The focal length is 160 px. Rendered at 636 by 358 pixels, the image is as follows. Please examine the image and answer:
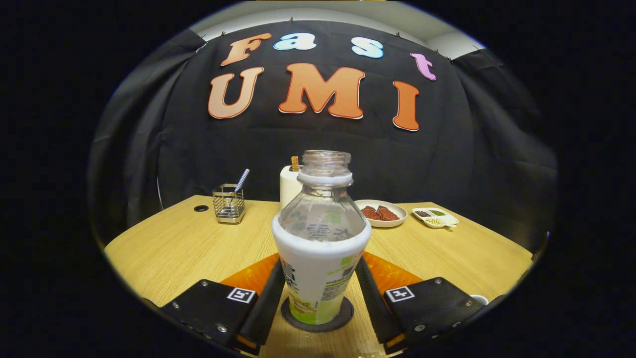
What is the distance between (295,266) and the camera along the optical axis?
0.088 meters

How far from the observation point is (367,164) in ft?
2.074

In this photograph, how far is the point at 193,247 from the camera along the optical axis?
0.767 ft

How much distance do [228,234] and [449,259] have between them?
50.5cm

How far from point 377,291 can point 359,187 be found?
0.593 metres

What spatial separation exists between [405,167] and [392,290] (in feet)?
2.293

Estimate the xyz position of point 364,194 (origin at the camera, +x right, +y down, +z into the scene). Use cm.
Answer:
(18.0, 4.4, 66.6)

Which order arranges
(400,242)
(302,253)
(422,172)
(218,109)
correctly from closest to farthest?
(302,253)
(400,242)
(218,109)
(422,172)

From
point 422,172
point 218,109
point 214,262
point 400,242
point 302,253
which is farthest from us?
point 422,172

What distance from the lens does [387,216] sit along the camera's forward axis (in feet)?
1.479

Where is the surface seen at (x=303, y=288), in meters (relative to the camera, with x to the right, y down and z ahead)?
(-0.014, 0.089, 0.098)

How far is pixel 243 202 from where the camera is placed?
1.389ft

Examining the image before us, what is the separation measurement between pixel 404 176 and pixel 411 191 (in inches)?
3.92

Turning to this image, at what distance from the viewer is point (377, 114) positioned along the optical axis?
0.590m

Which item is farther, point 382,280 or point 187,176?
point 187,176

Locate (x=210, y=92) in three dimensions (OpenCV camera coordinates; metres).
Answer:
(-0.518, -0.497, 0.495)

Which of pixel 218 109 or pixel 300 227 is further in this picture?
pixel 218 109

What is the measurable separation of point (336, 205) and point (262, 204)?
1.608ft

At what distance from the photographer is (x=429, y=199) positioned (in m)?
0.731

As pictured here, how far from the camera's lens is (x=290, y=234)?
3.38 inches

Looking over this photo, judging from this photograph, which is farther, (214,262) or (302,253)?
(214,262)

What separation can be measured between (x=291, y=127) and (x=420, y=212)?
58.4 centimetres

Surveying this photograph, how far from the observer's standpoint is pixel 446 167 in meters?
0.701
